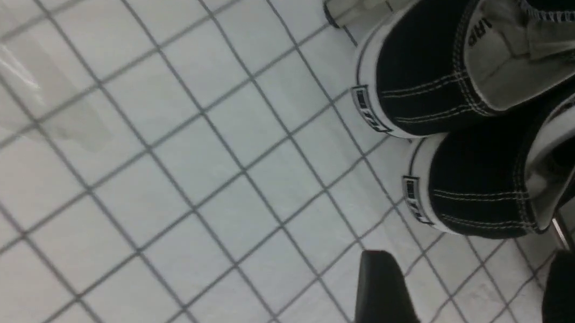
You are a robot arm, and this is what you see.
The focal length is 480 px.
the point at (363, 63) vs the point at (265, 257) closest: point at (363, 63)
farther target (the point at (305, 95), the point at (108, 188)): point at (305, 95)
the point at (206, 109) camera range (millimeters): 311
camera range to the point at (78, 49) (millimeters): 283
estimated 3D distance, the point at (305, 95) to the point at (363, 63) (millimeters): 70
